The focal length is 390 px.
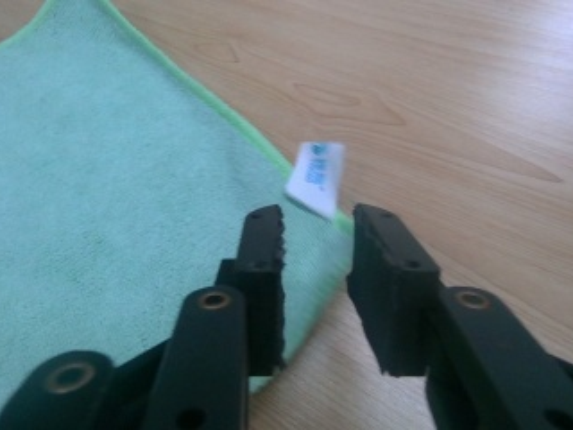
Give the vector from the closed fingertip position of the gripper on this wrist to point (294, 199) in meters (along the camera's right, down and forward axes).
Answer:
(-0.005, -0.013, 0.055)

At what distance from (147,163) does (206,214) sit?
0.043 meters

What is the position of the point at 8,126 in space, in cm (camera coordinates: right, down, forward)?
(-14.7, -4.7, 20.3)

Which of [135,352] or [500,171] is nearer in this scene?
[135,352]

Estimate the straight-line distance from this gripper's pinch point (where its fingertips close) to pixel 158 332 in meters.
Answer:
0.072

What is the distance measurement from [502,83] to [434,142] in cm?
5.6

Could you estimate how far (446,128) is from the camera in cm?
18.7

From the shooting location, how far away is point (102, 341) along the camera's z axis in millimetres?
143

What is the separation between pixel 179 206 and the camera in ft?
0.563

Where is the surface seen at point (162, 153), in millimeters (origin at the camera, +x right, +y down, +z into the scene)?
(-60, -30, 188)

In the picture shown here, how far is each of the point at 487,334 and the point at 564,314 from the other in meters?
0.106

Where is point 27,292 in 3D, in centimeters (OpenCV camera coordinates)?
(-10.4, 3.1, 15.4)

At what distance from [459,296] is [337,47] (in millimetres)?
186

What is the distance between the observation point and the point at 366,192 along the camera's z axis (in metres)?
0.171

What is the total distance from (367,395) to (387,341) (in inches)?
2.52

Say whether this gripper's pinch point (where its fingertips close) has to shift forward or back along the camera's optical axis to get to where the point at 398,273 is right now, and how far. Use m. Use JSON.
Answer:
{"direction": "back", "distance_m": 0.039}

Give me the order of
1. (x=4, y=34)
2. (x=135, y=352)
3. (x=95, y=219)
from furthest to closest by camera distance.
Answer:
(x=4, y=34)
(x=95, y=219)
(x=135, y=352)

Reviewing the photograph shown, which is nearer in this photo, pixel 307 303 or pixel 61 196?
pixel 307 303

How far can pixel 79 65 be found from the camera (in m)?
0.225

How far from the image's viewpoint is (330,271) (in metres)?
0.147

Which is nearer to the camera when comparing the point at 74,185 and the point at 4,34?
the point at 74,185

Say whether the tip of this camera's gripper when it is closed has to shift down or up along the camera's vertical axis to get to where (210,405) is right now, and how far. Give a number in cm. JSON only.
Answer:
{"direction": "down", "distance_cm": 1.8}

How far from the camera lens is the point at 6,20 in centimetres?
25.3

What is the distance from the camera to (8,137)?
199 millimetres

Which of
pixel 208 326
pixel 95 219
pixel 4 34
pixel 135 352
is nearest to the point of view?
pixel 208 326

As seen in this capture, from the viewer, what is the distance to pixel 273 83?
209 millimetres

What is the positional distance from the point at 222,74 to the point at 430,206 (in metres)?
0.132
